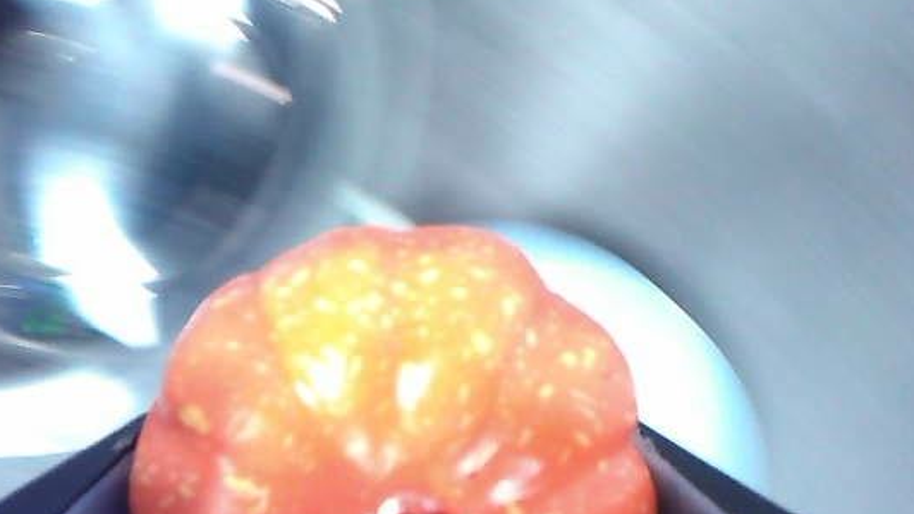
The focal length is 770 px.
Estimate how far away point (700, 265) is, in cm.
36.7
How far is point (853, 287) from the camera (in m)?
0.365
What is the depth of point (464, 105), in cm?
37.1
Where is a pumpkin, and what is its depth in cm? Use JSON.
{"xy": [394, 442], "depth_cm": 8.8}
